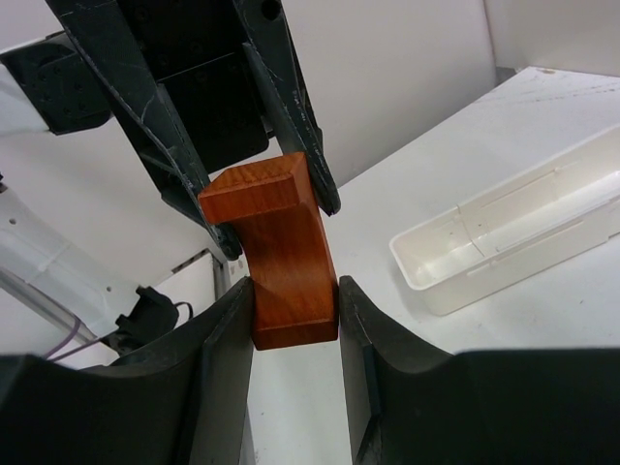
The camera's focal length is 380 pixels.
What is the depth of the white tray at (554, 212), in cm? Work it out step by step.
Real span ≈ 10.7 cm
Edge pixels: (502, 183), (545, 268)
Apparent span = √((545 − 502)² + (268 − 183)²) = 95 px
Depth = focal length × real span ÷ apparent span = 380 × 10.7 ÷ 95 = 42.8 cm
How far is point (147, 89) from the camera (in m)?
0.14
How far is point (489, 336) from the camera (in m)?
0.38
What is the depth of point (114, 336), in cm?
45.5
